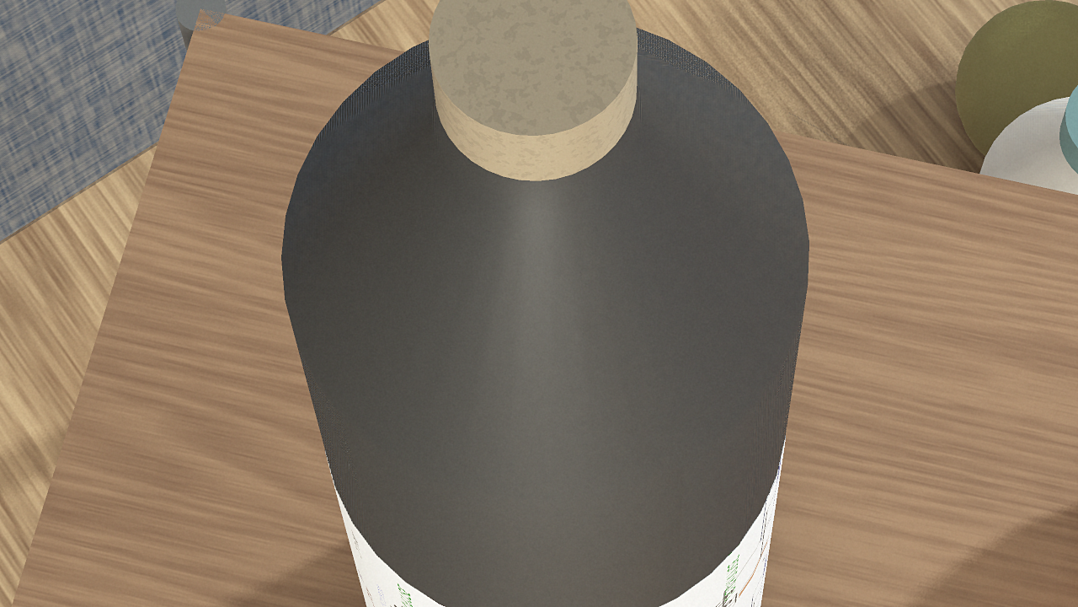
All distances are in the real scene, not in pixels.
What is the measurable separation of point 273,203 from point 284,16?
57.6 cm

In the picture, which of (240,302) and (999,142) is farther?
(999,142)

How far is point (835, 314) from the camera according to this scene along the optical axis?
770 millimetres

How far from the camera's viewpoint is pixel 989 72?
1.011 metres

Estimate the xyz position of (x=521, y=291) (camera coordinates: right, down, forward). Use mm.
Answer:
(-3, -2, 482)

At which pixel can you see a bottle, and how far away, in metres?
[550,315], 0.485 metres

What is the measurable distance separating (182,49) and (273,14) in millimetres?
47

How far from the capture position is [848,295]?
2.532 feet

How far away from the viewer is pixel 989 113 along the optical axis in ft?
3.322

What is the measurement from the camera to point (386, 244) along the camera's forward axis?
0.493m

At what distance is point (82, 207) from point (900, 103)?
276mm

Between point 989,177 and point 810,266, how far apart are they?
0.051 metres

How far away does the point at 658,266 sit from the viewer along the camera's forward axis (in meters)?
0.487

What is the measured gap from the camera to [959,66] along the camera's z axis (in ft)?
3.379

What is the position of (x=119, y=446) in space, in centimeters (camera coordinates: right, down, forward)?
(-10.1, 3.4, 76.2)

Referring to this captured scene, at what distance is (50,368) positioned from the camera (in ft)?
3.395

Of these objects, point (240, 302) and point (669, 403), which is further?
point (240, 302)

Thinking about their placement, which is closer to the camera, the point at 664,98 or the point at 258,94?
the point at 664,98
